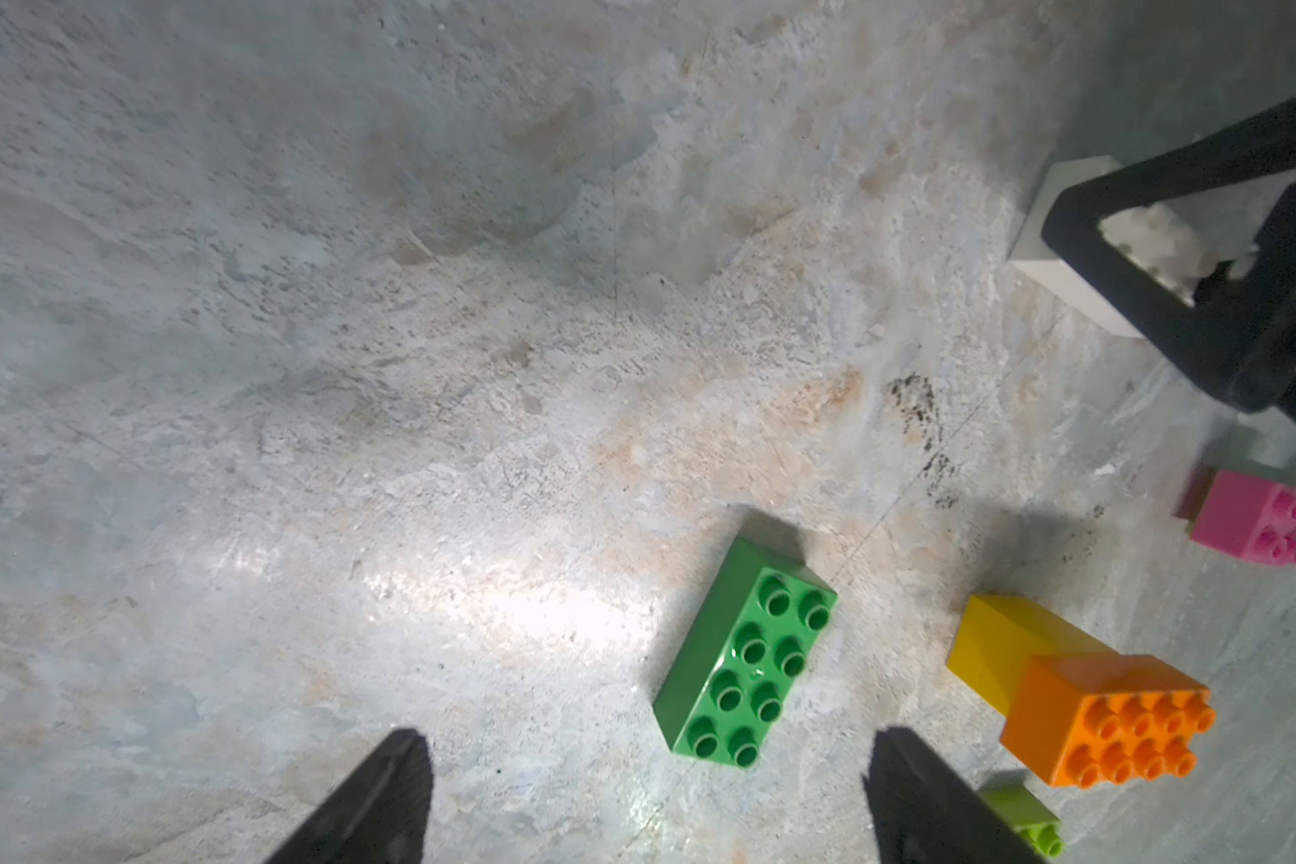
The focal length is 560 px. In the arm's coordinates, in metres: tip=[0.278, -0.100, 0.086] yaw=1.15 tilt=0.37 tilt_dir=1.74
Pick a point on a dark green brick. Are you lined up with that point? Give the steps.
Dark green brick: at (746, 652)
Spot straight below the gripper: (568, 540)
Gap right in the image ≈ 0.052 m
Gap up in the image ≈ -0.035 m
Image right, in the arm's axes = (cos(yaw), sin(yaw)) = (cos(1.15), sin(1.15)) = (0.408, 0.913)
Image up, in the arm's axes = (-sin(yaw), cos(yaw)) = (-0.913, 0.408)
Move = gap right * image right + gap up * image up = 0.052 * (0.408, 0.913) + (-0.035) * (-0.913, 0.408) = (0.053, 0.033) m
New position = tip + move = (0.278, -0.100) + (0.053, 0.033) = (0.331, -0.067) m
Distance to move = sqrt(0.053^2 + 0.033^2) = 0.062 m
Lined up (within 0.02 m)? 0.062 >= 0.02, so no
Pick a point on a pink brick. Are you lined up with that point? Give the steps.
Pink brick: at (1279, 522)
Spot straight below the gripper: (568, 540)
Gap right in the image ≈ 0.287 m
Gap up in the image ≈ -0.022 m (as if seen from straight overhead; perspective puts the point's pixel above the landing spot)
Image right, in the arm's axes = (cos(yaw), sin(yaw)) = (cos(1.15), sin(1.15)) = (0.408, 0.913)
Image up, in the arm's axes = (-sin(yaw), cos(yaw)) = (-0.913, 0.408)
Move = gap right * image right + gap up * image up = 0.287 * (0.408, 0.913) + (-0.022) * (-0.913, 0.408) = (0.137, 0.253) m
New position = tip + move = (0.278, -0.100) + (0.137, 0.253) = (0.415, 0.153) m
Distance to move = sqrt(0.137^2 + 0.253^2) = 0.288 m
Lined up (within 0.02 m)? 0.288 >= 0.02, so no
